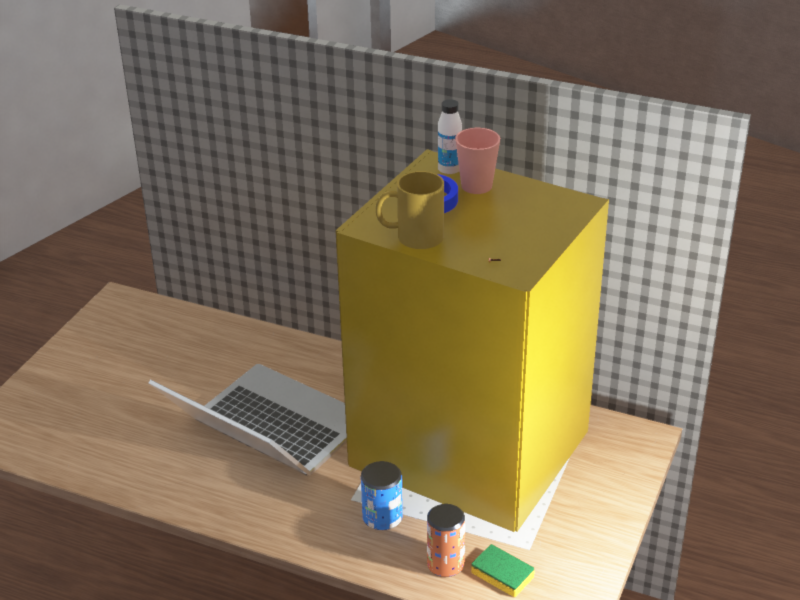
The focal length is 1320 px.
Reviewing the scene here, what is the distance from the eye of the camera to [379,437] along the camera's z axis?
2.465 m

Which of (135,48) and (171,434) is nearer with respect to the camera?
(171,434)

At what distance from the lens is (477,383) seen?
2.256 metres

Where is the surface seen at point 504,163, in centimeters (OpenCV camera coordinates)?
(21.2, -27.7, 268.3)

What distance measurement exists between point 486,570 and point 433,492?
216 millimetres

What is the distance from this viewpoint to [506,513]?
2.393 m

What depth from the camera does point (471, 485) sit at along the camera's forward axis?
2.402 metres

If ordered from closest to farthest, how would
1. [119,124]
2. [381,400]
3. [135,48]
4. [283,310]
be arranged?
[381,400], [135,48], [283,310], [119,124]

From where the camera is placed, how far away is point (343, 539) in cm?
240.5

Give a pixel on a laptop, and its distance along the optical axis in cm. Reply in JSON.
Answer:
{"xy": [274, 416], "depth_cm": 266.2}

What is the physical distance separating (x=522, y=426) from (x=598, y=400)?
2.328 feet

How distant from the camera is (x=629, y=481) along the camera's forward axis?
2.514 m

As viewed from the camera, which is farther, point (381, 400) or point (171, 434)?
point (171, 434)

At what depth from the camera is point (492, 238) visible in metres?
2.217

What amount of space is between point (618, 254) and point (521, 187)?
42.9cm

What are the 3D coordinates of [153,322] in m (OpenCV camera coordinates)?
(-0.548, 0.050, 2.944)

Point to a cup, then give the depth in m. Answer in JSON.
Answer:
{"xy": [477, 158], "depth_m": 2.279}

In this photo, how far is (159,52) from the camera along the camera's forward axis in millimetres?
2882

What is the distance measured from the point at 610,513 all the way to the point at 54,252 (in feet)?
8.522
